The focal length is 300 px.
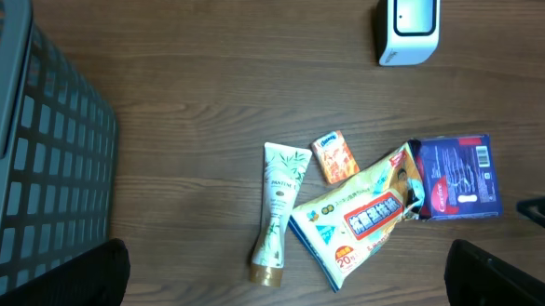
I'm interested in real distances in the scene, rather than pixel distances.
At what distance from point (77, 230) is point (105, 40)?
1.103 ft

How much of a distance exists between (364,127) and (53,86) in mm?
433

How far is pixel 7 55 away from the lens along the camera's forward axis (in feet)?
0.71

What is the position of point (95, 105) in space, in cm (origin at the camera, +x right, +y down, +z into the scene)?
(-22.3, -6.0, 38.5)

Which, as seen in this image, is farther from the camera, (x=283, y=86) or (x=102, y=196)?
(x=283, y=86)

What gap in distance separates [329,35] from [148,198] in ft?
1.37

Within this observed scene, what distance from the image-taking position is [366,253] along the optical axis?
43.8 centimetres

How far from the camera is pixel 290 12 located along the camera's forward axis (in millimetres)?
547

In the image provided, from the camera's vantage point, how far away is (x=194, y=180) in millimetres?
488

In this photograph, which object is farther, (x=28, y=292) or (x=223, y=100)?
(x=223, y=100)

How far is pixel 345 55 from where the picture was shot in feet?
1.77

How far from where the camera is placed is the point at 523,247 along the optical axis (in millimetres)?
500

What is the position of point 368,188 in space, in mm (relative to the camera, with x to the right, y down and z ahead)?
(149, 55, 466)

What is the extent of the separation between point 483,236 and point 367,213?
0.23 m

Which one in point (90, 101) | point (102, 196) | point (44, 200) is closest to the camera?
point (44, 200)

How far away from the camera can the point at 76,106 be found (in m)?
0.34

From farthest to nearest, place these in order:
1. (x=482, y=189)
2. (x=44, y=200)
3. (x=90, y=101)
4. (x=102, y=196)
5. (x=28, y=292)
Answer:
(x=482, y=189), (x=102, y=196), (x=90, y=101), (x=44, y=200), (x=28, y=292)

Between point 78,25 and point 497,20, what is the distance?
775mm

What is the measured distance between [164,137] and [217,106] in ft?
0.33

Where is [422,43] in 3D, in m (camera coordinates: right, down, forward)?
(0.246, -0.180, 0.484)

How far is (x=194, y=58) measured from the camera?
523mm

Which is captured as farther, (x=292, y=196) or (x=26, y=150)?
(x=292, y=196)

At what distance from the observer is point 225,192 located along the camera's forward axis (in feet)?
1.60
